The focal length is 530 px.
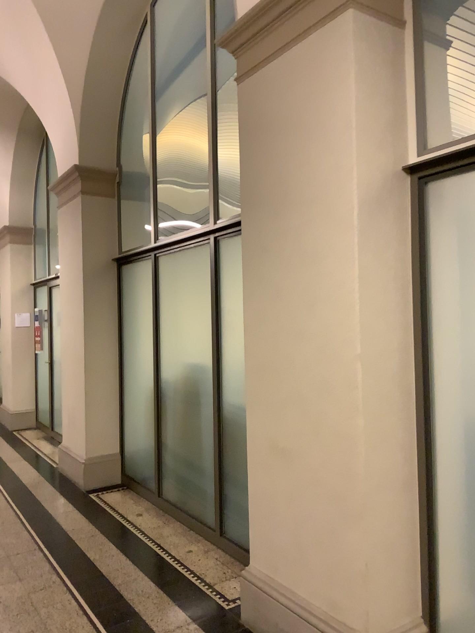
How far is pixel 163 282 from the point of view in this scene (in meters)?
4.38

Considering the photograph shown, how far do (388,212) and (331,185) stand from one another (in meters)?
0.27

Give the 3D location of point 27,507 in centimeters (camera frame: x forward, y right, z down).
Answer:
(438, -174, 164)

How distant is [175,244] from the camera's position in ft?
13.7

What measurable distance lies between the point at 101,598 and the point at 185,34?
12.8 ft

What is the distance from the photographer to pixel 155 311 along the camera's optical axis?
14.4 ft

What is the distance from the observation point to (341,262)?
7.13 feet

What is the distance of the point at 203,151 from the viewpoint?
12.5ft

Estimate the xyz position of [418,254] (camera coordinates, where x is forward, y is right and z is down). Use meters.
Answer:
(2.26, 0.78, -0.24)

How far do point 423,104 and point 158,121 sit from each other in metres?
2.67

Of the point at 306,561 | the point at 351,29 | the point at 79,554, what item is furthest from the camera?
the point at 79,554

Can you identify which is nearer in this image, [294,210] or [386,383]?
[386,383]

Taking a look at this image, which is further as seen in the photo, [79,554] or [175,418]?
[175,418]

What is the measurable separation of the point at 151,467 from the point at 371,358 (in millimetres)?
3125

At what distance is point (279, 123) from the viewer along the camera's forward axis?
2.49 meters

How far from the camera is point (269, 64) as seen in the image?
2549mm

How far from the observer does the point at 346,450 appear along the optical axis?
2.16 meters

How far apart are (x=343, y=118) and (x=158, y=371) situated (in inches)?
112

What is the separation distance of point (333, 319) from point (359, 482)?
659 millimetres

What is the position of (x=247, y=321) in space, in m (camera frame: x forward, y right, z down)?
(2.70, 0.06, 0.06)

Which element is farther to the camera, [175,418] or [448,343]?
[175,418]

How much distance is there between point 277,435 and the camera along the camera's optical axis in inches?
99.0

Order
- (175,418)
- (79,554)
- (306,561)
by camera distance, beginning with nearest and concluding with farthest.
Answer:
(306,561) < (79,554) < (175,418)
